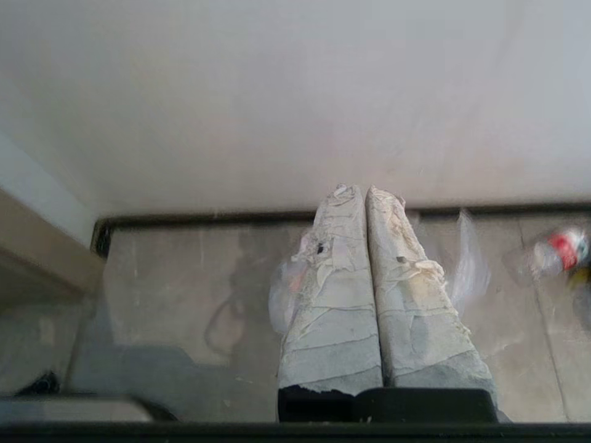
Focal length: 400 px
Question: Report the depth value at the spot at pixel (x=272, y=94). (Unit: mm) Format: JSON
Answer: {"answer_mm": 496}

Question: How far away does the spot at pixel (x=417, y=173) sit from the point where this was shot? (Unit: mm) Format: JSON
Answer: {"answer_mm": 638}

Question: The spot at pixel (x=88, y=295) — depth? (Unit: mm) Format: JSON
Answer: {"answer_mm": 753}

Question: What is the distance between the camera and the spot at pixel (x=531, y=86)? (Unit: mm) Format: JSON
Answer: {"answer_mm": 464}

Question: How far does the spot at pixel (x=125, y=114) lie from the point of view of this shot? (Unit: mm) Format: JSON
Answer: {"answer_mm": 540}

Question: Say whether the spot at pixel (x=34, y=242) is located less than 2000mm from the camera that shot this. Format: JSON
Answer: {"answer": true}

